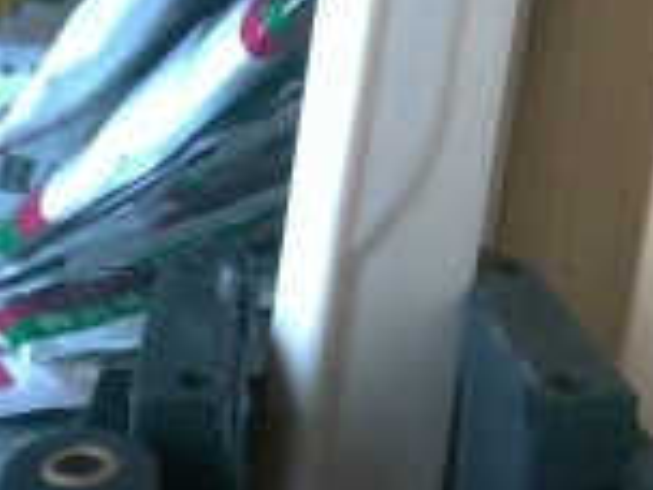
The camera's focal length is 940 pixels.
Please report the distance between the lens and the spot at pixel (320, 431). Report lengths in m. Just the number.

0.080

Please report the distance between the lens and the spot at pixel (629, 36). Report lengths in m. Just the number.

0.126

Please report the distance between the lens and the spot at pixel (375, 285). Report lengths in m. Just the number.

0.080

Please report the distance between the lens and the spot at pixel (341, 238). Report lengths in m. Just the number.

0.078

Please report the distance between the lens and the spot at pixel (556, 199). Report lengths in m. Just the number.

0.134

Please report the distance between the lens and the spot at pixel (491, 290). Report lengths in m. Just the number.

0.086

